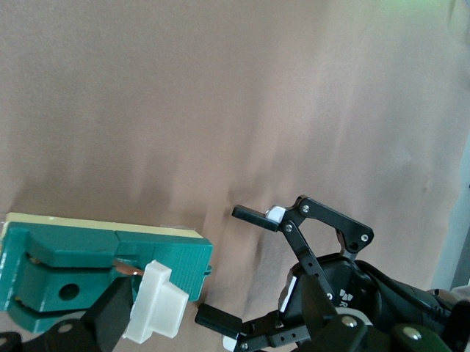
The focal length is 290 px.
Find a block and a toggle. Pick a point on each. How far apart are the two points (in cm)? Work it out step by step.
Block: at (96, 259), depth: about 14.2 cm
Toggle: at (158, 301), depth: about 13.5 cm
Difference in the image plane: about 3.8 cm
Depth difference = 14.2 - 13.5 = 0.7 cm
Total distance = sqrt(difference in the image plane^2 + depth difference^2) = sqrt(3.8^2 + 0.7^2) = 3.9 cm
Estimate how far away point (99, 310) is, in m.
0.116
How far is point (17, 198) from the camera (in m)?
0.156
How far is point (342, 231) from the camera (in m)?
0.212
